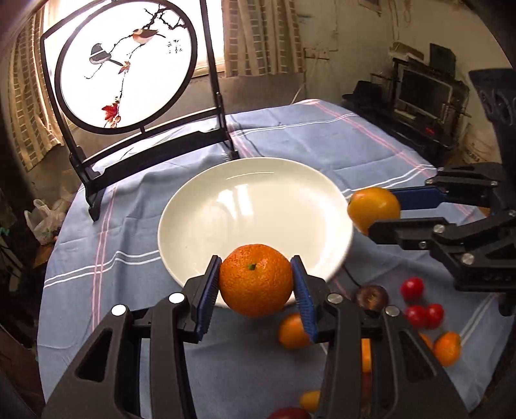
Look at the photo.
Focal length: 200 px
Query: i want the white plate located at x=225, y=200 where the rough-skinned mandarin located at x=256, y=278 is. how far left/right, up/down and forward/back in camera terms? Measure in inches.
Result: 1.9 right, then 2.0 down, then 8.5 back
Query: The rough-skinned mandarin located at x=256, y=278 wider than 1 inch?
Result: yes
